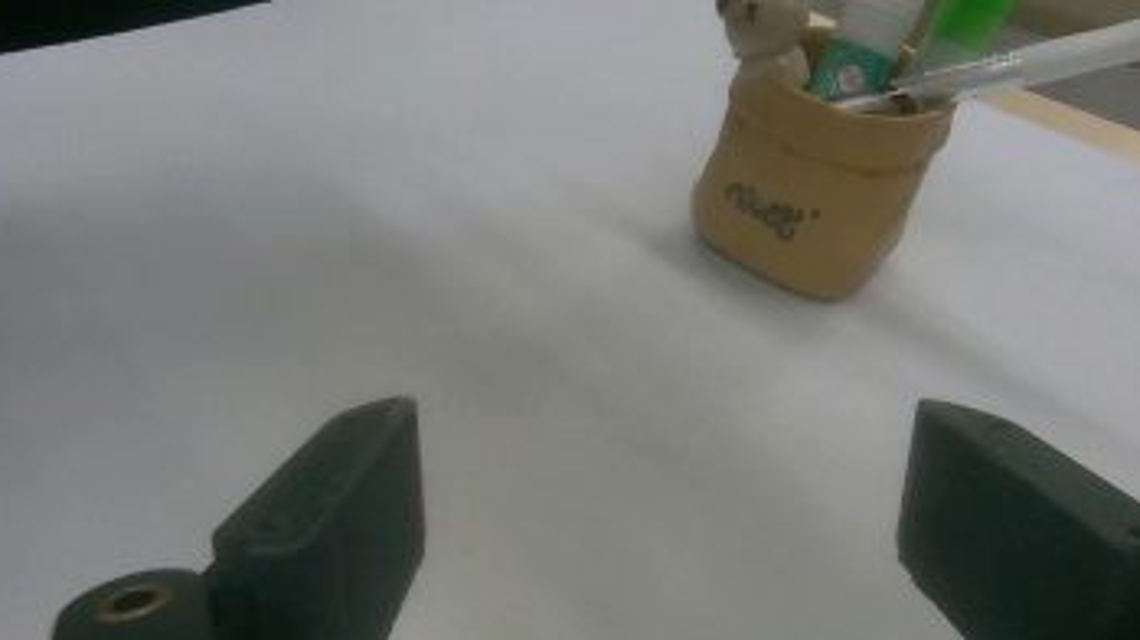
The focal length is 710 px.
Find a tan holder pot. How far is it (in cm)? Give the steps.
Pixel: (811, 177)
Endpoints: (717, 147), (905, 212)
Span in pixels = √((905 - 717)² + (212 - 147)²) = 199 px
Actual span ≈ 7.3 cm
Depth = focal length · actual span / span in pixels = 710 · 7.3 / 199 = 26.0 cm
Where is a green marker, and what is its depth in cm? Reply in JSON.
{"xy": [955, 37], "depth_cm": 22.8}
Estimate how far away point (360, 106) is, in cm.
37.2
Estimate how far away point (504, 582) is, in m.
0.194
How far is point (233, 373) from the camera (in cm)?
24.1
